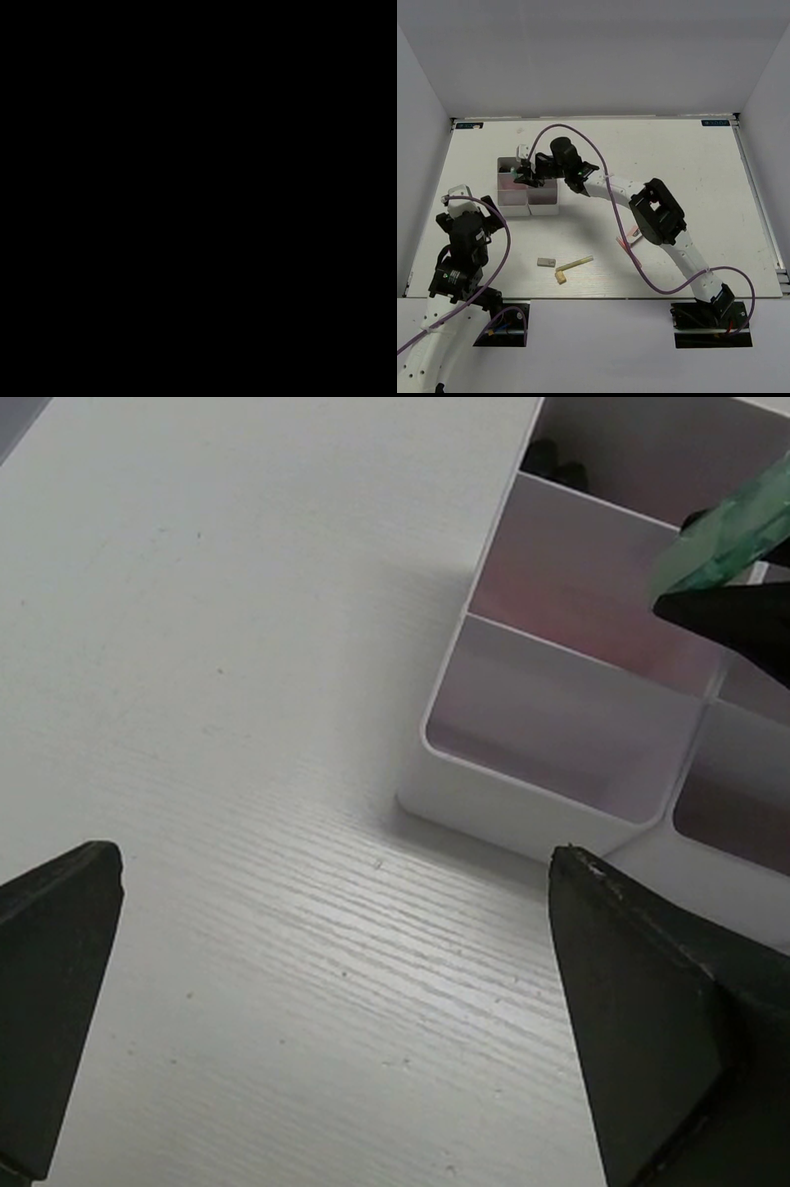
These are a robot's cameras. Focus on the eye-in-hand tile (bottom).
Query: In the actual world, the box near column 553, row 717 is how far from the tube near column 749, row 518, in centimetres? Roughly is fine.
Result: 12 cm
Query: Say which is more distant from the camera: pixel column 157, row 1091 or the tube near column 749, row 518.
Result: Pixel column 157, row 1091
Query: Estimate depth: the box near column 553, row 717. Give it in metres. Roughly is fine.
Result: 0.32 m
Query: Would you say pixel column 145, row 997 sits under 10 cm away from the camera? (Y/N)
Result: N
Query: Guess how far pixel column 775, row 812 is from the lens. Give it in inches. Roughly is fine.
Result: 13 in
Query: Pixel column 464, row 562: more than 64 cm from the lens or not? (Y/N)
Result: N
